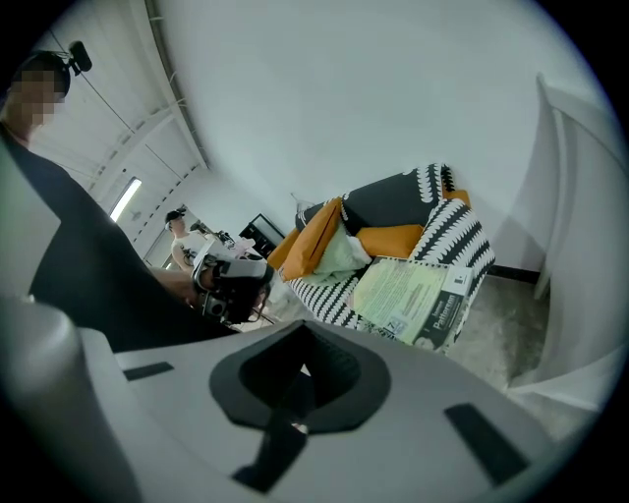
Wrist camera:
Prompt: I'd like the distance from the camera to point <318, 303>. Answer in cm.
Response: 80.9

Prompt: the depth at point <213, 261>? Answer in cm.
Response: 21.7

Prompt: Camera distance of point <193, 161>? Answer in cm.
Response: 220.1

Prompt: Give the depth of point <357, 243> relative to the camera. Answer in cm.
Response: 73.7

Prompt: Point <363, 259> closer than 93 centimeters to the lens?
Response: yes

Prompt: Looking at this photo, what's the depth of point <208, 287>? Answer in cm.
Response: 21.4

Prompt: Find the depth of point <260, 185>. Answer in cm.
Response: 179.9

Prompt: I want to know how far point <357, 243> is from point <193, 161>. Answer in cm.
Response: 337.4

